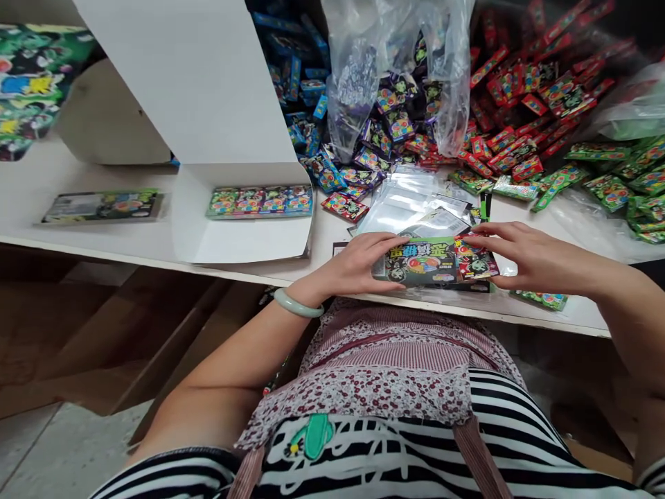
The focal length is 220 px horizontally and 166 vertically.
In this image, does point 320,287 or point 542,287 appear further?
point 320,287

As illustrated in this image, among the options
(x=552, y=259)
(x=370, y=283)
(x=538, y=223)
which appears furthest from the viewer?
(x=538, y=223)

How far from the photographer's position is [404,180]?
423 mm

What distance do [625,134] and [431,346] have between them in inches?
19.83

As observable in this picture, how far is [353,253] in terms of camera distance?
0.290 metres

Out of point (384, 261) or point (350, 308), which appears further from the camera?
point (350, 308)

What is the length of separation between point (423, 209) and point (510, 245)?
21.5 centimetres

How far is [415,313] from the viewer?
1.315 feet

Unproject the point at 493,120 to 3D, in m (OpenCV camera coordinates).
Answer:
(0.288, -0.319, 0.347)

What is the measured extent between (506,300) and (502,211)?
0.740ft

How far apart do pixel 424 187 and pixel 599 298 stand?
1.140ft

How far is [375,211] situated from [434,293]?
224 millimetres

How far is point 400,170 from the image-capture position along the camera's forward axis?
0.429 metres

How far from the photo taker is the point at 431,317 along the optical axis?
381 millimetres

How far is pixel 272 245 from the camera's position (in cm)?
41.8

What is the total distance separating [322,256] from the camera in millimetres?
418

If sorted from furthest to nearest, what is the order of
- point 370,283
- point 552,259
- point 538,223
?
point 538,223
point 370,283
point 552,259

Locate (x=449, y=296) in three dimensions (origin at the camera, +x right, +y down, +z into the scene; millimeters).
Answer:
(182, 101, 321)

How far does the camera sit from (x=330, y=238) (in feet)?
1.404

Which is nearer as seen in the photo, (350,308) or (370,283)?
(370,283)

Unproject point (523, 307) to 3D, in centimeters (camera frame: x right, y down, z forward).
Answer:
(29.7, 12.4, 28.3)

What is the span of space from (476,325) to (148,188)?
0.709m

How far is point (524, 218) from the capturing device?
34.0 cm
